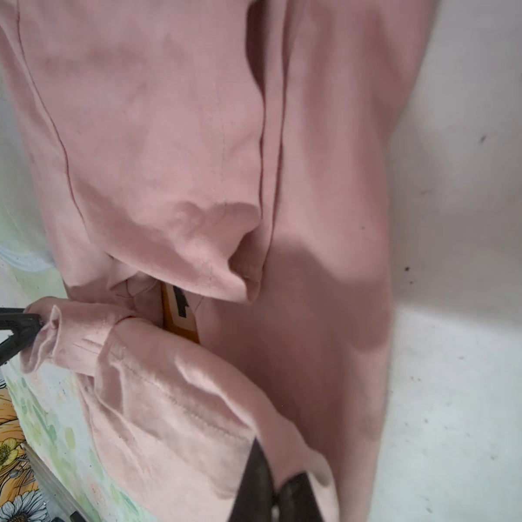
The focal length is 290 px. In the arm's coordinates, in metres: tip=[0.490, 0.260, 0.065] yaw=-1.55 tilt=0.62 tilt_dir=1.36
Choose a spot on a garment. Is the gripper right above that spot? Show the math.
Garment: at (208, 118)
Where the gripper would land: (328, 368)
Error right in the picture ≈ -0.044 m
Error up in the picture ≈ 0.095 m
Picture right, in the arm's axes = (cos(yaw), sin(yaw)) = (cos(-1.55), sin(-1.55)) = (0.021, -1.000)
Picture up, in the arm's axes = (-sin(yaw), cos(yaw)) = (1.000, 0.021)
Move = error right × picture right + error up × picture up = -0.044 × (0.021, -1.000) + 0.095 × (1.000, 0.021) = (0.094, 0.046) m
Goal = tip + move = (0.490, 0.260) + (0.094, 0.046) = (0.584, 0.306) m
Length of the move = √(0.094² + 0.046²) = 0.105 m
Lined up (within 0.02 m)? 0.105 ≥ 0.02, so no
